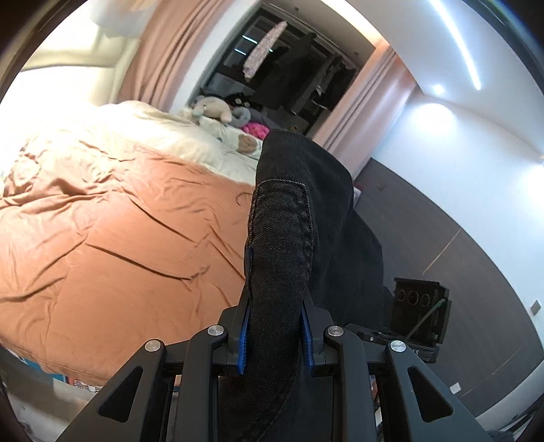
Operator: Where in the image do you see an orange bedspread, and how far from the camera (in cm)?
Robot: [112, 238], 44.9 cm
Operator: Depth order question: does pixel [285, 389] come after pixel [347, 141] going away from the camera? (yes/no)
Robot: No.
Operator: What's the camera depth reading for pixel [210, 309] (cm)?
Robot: About 47.9 cm.
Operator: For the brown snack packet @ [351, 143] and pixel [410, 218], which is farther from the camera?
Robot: No brown snack packet in view.
